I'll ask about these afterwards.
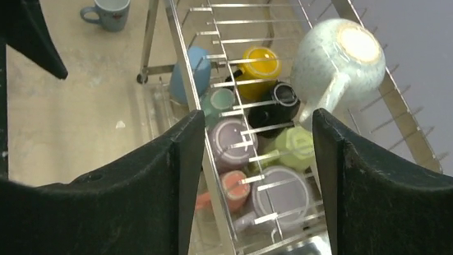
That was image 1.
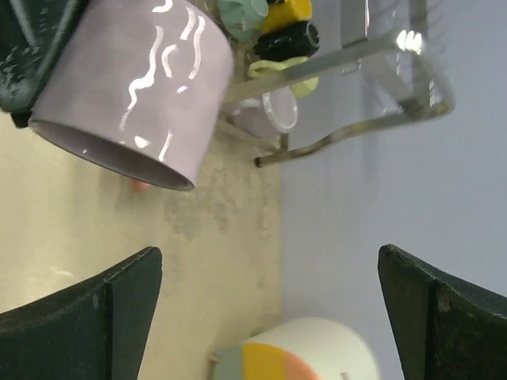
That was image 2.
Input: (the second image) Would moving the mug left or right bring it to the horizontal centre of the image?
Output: Right
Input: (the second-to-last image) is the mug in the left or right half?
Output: Right
